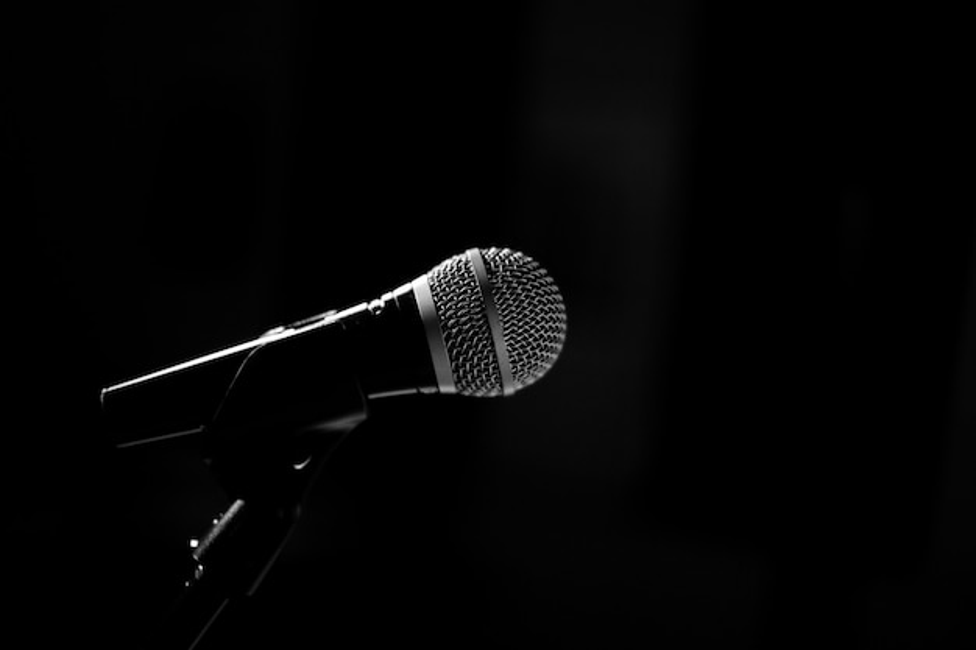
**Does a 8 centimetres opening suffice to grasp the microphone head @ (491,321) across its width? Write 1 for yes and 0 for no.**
1

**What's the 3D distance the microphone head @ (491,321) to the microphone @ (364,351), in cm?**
That's roughly 4.4 centimetres.

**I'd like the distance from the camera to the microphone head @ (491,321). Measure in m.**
Around 0.344 metres.

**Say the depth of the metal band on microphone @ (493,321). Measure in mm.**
344 millimetres.

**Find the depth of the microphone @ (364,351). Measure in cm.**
Its depth is about 34.2 centimetres.

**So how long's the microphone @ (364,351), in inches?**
Maybe 6.3 inches.

